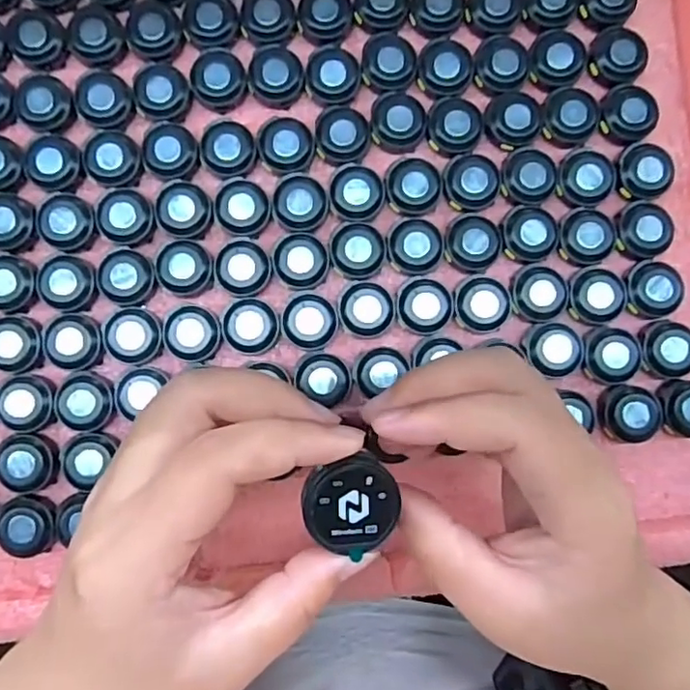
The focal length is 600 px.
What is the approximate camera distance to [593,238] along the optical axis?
0.312 m

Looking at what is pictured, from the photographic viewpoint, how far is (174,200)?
1.018 ft

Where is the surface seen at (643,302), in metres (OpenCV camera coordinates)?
(0.156, -0.022, 0.312)

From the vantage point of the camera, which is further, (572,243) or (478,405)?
(572,243)

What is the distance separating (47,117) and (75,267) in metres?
0.082

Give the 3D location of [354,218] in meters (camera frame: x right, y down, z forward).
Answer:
(0.005, -0.067, 0.317)

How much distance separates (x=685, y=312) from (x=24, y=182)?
0.365m

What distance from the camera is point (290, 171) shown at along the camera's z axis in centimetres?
31.7

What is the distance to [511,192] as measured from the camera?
0.317 metres

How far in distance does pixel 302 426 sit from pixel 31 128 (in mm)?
255

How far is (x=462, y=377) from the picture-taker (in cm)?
19.0

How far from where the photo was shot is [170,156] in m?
0.313

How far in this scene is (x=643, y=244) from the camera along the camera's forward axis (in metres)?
0.312

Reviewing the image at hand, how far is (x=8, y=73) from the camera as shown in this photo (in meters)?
0.323

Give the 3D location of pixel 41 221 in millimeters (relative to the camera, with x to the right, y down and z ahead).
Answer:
(-158, -64, 310)

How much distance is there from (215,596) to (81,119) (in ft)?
0.856

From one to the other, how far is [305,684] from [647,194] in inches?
12.97

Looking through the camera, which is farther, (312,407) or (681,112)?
(681,112)

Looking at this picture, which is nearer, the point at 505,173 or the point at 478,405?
the point at 478,405

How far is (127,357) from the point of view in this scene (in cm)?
30.7

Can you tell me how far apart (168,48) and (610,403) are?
29.8 centimetres
